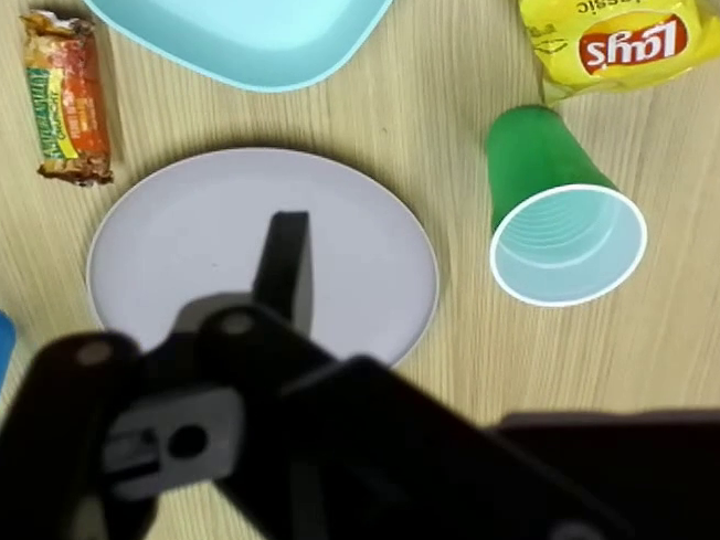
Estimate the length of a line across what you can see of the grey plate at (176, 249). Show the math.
True span ≈ 25.4 cm
Edges: (93, 243), (435, 262)
Span in the image = sqrt((435 - 93)^2 + (262 - 243)^2) = 343 px
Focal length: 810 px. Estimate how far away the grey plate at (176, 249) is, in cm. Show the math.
Depth = focal length * true span / span in the image = 810 * 25.4 / 343 = 60.0 cm
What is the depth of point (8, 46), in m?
0.51
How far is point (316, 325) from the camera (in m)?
0.66
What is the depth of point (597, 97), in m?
0.56
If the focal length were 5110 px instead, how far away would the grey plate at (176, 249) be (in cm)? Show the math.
Depth = focal length * true span / span in the image = 5110 * 25.4 / 343 = 378.4 cm
